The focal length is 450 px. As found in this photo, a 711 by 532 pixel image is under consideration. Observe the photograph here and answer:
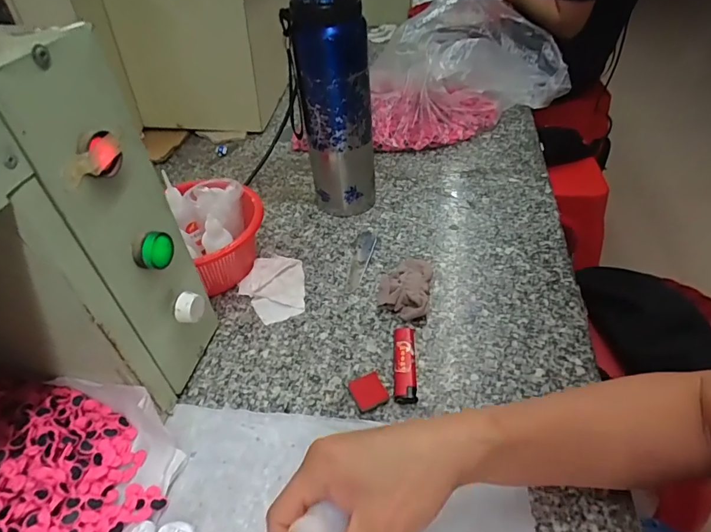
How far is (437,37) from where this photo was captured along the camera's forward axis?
77.0cm

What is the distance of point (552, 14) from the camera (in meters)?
1.11

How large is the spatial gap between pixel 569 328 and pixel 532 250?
4.57 inches

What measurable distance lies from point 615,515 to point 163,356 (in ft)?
1.18

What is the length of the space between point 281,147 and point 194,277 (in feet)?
1.30

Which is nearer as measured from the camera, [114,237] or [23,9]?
[114,237]

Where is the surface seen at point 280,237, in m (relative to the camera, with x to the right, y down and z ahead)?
(-0.094, -0.036, 0.564)

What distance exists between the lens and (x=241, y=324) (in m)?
0.47

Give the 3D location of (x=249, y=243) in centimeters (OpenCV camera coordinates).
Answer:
(-12.1, -2.6, 51.3)

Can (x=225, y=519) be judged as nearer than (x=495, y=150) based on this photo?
Yes

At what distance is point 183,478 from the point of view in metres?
0.35

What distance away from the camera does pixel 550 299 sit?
46.2 centimetres

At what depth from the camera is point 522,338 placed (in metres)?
0.43

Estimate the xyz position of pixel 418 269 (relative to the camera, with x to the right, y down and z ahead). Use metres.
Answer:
(0.068, 0.004, 0.480)

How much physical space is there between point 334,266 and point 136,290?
0.761 ft

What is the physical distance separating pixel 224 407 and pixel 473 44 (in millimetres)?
634

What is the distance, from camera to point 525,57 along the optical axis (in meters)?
0.81

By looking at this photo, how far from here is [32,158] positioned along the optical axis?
241mm

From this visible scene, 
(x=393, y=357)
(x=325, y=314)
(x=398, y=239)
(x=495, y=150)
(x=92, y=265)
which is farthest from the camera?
(x=495, y=150)

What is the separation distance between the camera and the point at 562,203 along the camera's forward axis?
103.7 centimetres

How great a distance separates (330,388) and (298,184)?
1.133 feet

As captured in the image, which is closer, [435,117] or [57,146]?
[57,146]

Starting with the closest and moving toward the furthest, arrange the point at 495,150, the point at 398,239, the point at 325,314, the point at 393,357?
1. the point at 393,357
2. the point at 325,314
3. the point at 398,239
4. the point at 495,150
